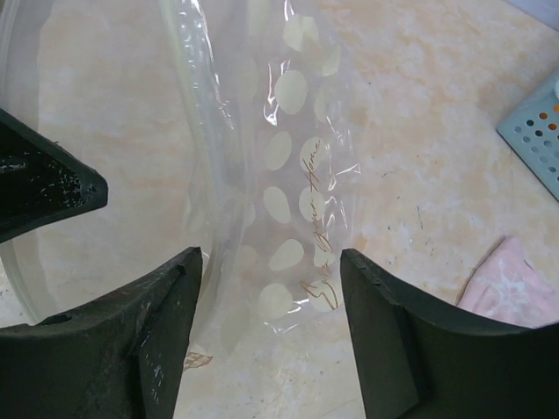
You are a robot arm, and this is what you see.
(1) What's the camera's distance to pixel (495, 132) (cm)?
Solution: 40.9 cm
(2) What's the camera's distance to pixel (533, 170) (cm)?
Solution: 40.5 cm
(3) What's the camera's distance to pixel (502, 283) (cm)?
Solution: 33.6 cm
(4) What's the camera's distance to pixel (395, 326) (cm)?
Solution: 8.7 cm
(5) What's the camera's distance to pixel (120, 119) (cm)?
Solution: 30.8 cm
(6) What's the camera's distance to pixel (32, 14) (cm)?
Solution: 31.7 cm
